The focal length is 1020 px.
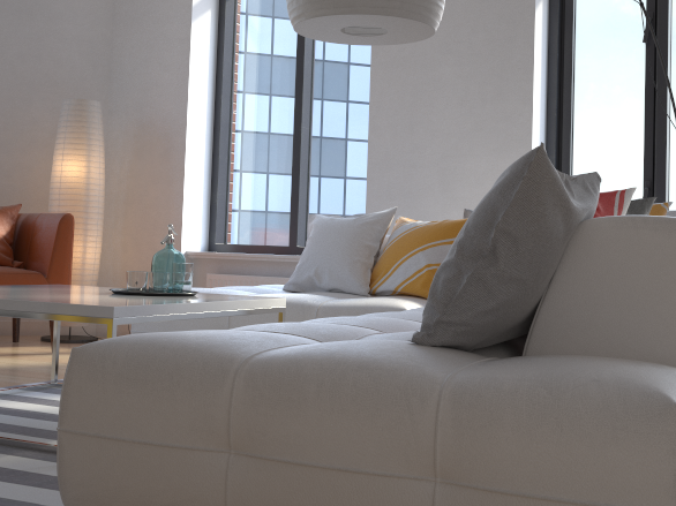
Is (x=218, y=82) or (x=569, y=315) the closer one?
(x=569, y=315)

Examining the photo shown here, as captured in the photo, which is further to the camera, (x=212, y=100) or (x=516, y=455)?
(x=212, y=100)

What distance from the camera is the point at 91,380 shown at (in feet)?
6.89

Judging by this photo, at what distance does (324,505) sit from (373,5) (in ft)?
6.96

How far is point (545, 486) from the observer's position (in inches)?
67.6

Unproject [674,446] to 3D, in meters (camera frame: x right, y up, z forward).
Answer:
(0.53, -0.30, 1.65)

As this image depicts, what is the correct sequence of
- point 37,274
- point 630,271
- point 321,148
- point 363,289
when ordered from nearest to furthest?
1. point 630,271
2. point 363,289
3. point 37,274
4. point 321,148

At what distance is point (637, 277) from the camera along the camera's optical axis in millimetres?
2163

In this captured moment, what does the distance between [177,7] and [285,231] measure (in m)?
1.68

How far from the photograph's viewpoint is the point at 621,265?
218 centimetres

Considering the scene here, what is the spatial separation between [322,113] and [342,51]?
1.43 feet

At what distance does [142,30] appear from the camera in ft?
22.5

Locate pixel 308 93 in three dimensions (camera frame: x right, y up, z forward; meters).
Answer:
(-0.20, 1.07, 6.82)

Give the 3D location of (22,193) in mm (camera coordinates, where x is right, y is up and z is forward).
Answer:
(-2114, 401, 6780)

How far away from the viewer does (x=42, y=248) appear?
578 cm

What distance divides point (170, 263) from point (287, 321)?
0.71m

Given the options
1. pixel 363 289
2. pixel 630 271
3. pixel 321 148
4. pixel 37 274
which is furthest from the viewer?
pixel 321 148

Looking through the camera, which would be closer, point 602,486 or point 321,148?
point 602,486

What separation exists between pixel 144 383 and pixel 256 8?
17.6ft

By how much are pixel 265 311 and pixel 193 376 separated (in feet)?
5.75

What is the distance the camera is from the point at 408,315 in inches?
131

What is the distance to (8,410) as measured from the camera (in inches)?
145

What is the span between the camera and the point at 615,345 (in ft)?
7.15
